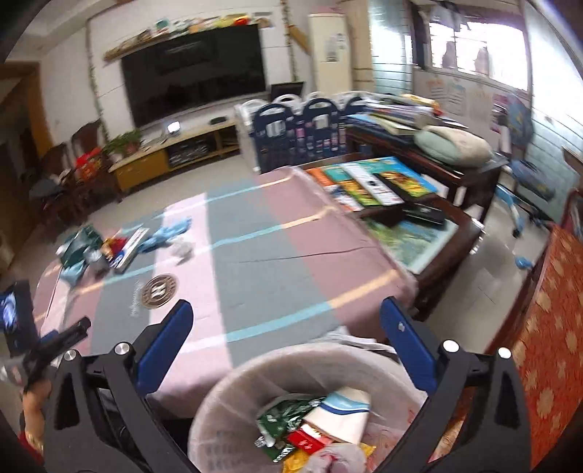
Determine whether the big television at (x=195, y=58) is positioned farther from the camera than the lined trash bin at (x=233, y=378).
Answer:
yes
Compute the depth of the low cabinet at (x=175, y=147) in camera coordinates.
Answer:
6.6 feet
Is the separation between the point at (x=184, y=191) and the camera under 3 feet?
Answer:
no
